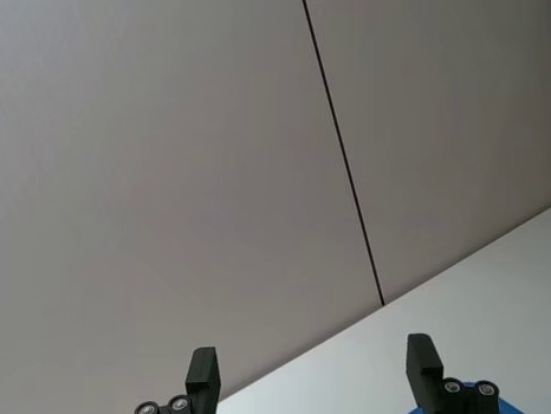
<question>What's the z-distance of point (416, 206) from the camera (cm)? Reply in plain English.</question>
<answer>In this image, the depth of point (416, 206) is roughly 61.2 cm.</answer>
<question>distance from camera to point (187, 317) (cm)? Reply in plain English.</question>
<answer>Measured from the camera, point (187, 317) is 50.6 cm away.</answer>
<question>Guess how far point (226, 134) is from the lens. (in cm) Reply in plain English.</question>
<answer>The z-distance from the camera to point (226, 134) is 48.9 cm.</answer>
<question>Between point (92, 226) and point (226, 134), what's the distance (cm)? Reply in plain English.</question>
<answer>Point (92, 226) and point (226, 134) are 16.0 cm apart.</answer>
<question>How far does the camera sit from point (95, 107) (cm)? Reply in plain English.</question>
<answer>Measured from the camera, point (95, 107) is 43.3 cm away.</answer>
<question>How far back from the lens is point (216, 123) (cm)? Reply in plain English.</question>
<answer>From the viewpoint of this photo, point (216, 123) is 48.3 cm away.</answer>
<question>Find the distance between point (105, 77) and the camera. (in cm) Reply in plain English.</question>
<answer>From the lens, point (105, 77) is about 43.3 cm away.</answer>
